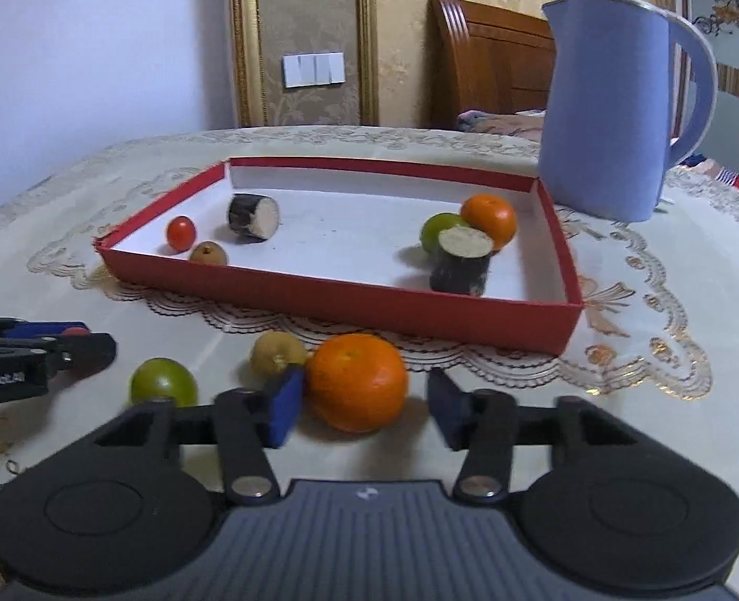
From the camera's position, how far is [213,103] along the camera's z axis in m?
0.936

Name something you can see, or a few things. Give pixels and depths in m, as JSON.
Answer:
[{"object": "tray", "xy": [335, 298], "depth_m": 0.206}, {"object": "yellow-brown fruit", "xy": [278, 353], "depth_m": 0.174}, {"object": "orange", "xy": [357, 382], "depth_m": 0.136}, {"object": "green fruit", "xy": [164, 382], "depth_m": 0.150}]

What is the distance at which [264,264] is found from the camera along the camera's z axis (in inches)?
10.84

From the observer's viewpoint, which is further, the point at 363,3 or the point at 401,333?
the point at 363,3

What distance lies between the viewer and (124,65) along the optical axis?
738 millimetres

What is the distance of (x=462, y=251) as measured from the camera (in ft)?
0.703

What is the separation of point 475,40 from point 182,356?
1.319m

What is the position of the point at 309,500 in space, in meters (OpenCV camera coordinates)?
(-0.009, 0.032, 0.056)

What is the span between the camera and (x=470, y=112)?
1.091 metres

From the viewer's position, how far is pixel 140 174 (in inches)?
19.48

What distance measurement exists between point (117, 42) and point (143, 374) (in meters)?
1.041

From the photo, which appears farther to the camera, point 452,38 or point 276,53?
point 452,38

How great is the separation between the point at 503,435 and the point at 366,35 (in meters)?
1.163

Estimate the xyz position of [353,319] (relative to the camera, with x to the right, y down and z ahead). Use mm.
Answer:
(-9, 10, 214)

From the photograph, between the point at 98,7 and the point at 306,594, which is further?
the point at 98,7

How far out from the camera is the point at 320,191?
1.238 ft

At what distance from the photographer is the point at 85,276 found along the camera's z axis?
271 mm

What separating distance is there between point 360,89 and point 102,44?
762mm
